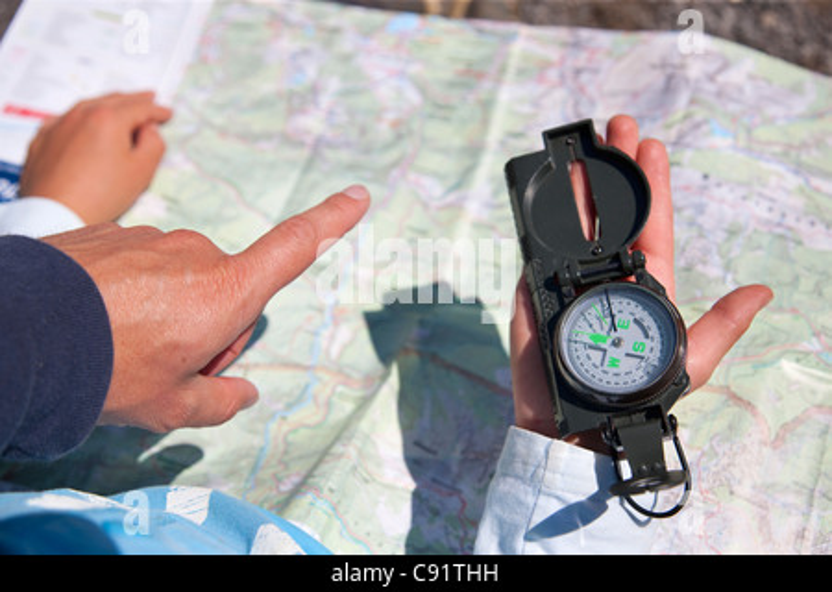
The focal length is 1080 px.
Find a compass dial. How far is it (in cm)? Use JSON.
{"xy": [620, 343], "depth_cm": 40.7}
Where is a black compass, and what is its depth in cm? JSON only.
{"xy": [603, 306], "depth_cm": 41.2}
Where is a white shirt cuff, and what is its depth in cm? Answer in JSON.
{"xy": [557, 502], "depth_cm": 39.8}
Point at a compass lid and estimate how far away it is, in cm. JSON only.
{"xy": [559, 197], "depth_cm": 44.0}
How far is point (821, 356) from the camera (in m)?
0.469
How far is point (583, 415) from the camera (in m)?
0.403
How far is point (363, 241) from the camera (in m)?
0.525
